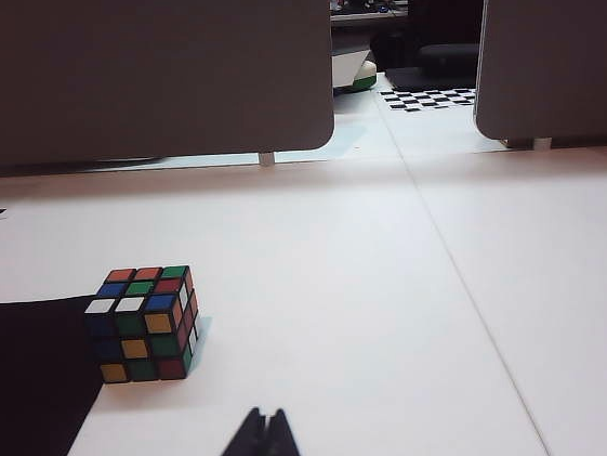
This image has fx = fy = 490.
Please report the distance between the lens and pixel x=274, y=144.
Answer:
~27.8 inches
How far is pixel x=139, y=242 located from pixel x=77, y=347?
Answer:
~6.8 inches
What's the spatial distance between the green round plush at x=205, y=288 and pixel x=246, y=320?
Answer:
not in frame
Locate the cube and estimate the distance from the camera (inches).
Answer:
x=143, y=325, 12.5 inches
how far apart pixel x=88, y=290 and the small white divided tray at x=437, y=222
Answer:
not in this picture
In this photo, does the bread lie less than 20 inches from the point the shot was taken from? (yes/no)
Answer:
bread not visible
